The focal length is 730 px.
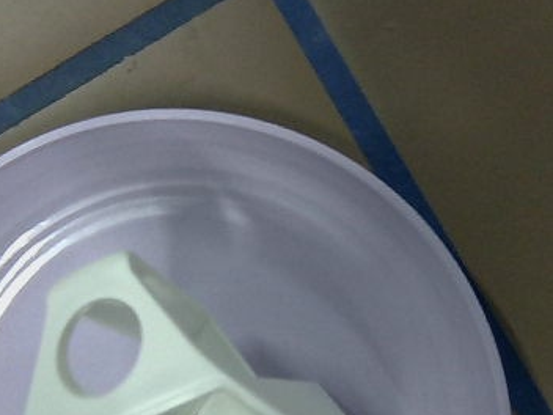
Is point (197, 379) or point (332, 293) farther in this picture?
point (332, 293)

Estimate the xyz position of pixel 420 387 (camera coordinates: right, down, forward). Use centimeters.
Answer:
(4.5, 5.6, 22.1)

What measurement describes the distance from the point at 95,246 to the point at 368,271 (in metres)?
0.088

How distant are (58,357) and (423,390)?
0.120 meters

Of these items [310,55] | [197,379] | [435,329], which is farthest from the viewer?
[310,55]

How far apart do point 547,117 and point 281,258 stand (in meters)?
0.096

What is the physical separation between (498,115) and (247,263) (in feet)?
0.305

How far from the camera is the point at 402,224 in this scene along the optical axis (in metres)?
0.213

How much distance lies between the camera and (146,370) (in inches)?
5.33

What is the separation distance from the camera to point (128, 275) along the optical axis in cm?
14.8

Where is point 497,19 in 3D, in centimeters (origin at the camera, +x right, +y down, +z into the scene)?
(7.0, -6.0, 23.5)

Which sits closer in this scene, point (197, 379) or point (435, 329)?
point (197, 379)

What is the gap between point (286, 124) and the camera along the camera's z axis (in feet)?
0.782

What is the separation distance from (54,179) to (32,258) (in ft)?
0.089

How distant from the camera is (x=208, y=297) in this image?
23.3 cm

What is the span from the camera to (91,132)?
0.226 meters

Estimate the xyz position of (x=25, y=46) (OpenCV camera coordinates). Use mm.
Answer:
(-82, -53, 247)

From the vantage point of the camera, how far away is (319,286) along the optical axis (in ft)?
0.751

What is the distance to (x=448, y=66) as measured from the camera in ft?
0.773

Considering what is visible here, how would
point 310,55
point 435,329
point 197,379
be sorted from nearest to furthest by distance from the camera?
point 197,379 → point 435,329 → point 310,55

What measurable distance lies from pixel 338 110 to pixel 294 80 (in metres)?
0.017

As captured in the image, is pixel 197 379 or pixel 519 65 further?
pixel 519 65

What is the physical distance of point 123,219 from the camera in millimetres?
234
